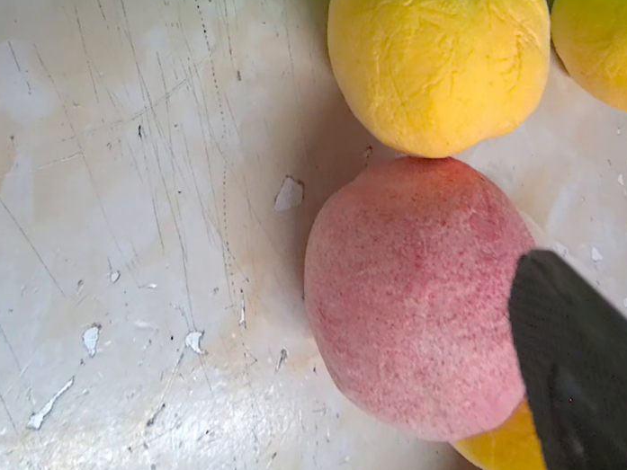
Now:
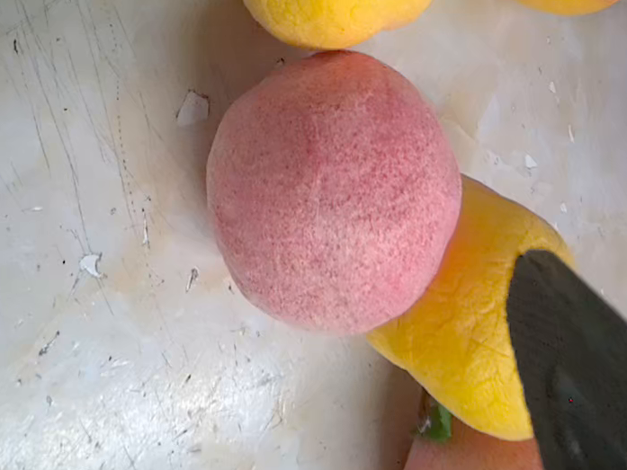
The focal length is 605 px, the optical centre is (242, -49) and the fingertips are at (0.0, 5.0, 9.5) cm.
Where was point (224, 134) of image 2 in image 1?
[326, 229]
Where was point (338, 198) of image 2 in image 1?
[445, 315]
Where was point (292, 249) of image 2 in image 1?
[397, 358]
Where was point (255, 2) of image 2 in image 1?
[361, 106]
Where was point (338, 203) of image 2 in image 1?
[444, 320]
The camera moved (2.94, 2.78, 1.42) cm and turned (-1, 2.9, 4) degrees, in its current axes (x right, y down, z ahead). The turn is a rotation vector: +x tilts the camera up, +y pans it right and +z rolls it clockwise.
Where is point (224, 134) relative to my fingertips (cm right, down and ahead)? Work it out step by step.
In image 1: (326, 229)
Lens distortion: small
Corrected for the turn = (326, 229) rotated by (1, -2.9, -4) degrees = (313, 209)
Shift in x = 313 - 224 = 89 px
Pixels from centre = 313 - 242 = 71 px
Depth = (focal length × move right - pixels from centre × move ahead) / shift = (605 × 2.94 - 71 × 1.42) / 89 = (1778.7 - 100.82) / 89 = 1677.88 / 89 = 18.9 cm
Right of the camera ≈ -0.6 cm
Down from the camera ≈ 5.4 cm
Offset = (right, down, depth) - fingertips = (-0.6, 5.4, 18.9) - (0.0, 5.0, 9.5) = (-0.6, 0.4, 9.4) cm
Between the fingers? no
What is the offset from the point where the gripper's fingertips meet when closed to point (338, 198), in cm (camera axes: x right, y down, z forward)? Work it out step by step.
In image 1: (445, 315)
Lens distortion: small
Corrected for the turn = (445, 315) rotated by (1, -2.9, -4) degrees = (433, 281)
Shift in x = 433 - 338 = 95 px
Pixels from centre = 433 - 242 = 191 px
Depth = (focal length × move right - pixels from centre × move ahead) / shift = (605 × 2.94 - 191 × 1.42) / 95 = (1778.7 - 271.22) / 95 = 1507.48 / 95 = 15.9 cm
Right of the camera ≈ 2.5 cm
Down from the camera ≈ 6.1 cm
Offset = (right, down, depth) - fingertips = (2.5, 6.1, 15.9) - (0.0, 5.0, 9.5) = (2.5, 1.1, 6.4) cm
Between the fingers? no
